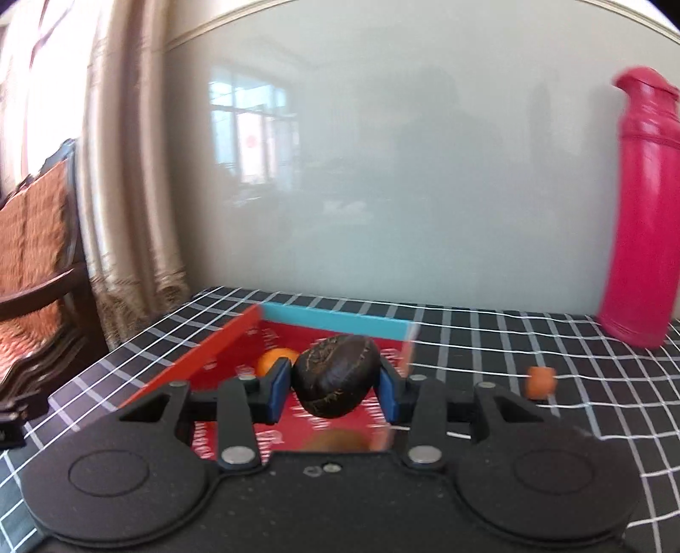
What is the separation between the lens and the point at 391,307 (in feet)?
1.493

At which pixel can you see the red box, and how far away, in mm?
[204, 357], 262 mm

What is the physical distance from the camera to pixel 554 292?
408mm

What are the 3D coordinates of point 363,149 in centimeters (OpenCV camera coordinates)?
(4.5, -21.2, 44.7)

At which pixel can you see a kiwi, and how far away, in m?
(336, 440), 0.171 m

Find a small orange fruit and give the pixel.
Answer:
(540, 382)

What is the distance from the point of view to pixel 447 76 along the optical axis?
0.362 metres

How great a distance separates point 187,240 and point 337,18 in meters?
0.526

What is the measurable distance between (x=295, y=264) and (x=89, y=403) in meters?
0.399

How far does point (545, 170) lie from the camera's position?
0.360 m

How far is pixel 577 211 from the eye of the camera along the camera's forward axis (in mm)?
359

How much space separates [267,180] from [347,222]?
161 millimetres

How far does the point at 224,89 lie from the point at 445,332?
0.560 meters

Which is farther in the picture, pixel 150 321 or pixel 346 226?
pixel 150 321

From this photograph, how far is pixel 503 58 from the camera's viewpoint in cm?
32.0

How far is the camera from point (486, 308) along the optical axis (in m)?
0.457

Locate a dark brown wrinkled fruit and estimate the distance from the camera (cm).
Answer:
(336, 374), 11.7 cm

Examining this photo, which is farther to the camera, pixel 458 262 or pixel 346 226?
pixel 346 226

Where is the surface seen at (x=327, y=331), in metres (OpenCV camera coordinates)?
(-0.006, 0.042, 0.323)

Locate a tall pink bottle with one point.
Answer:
(642, 213)

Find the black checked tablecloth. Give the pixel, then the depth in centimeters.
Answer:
(510,340), 34.3 centimeters

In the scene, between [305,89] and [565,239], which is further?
[305,89]

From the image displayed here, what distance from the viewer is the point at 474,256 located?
0.442 meters
